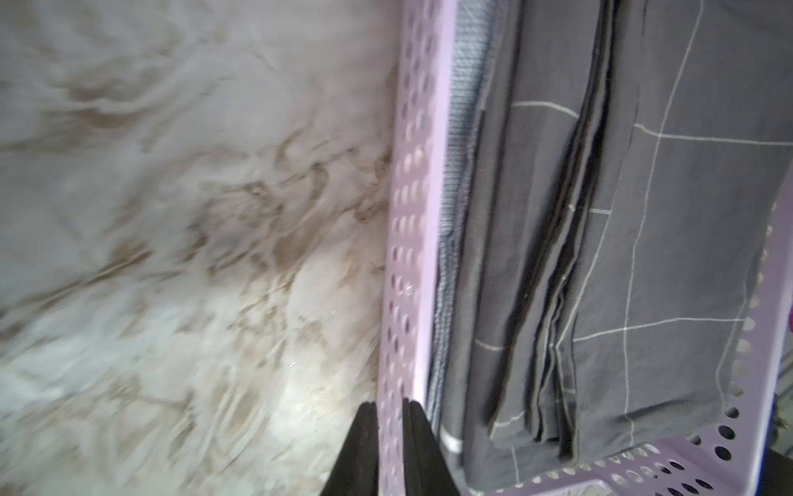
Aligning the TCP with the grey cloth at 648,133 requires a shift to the right.
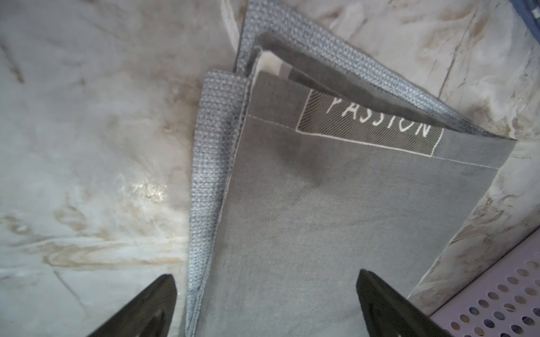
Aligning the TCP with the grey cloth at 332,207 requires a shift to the right.
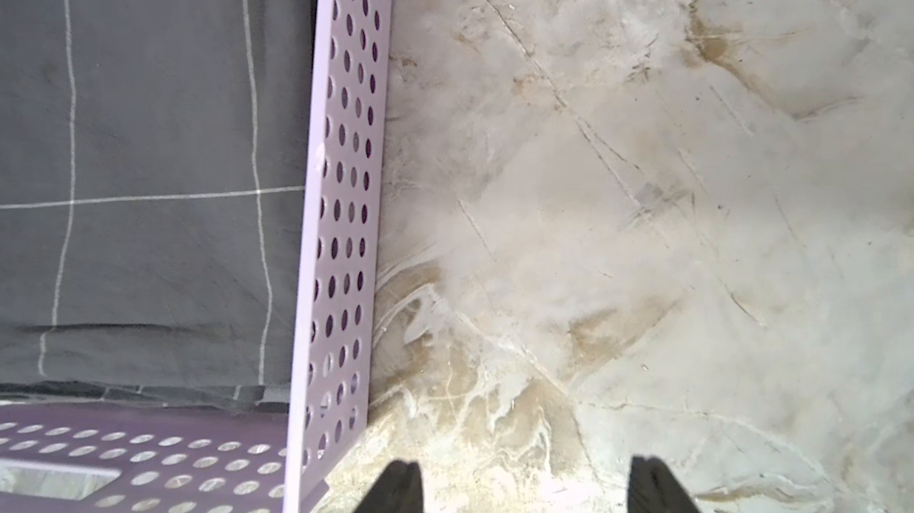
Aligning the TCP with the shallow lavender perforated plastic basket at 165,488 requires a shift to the left.
